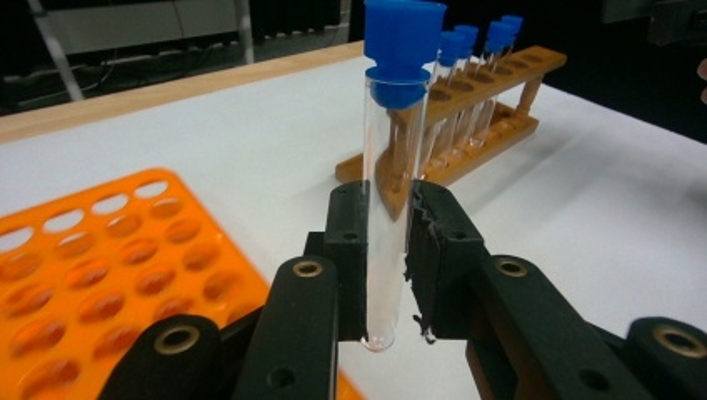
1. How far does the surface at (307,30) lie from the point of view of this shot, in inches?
98in
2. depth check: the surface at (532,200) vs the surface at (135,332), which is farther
the surface at (532,200)
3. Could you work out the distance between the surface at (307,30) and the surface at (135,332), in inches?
105in
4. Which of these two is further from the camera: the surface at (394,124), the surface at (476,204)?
the surface at (476,204)
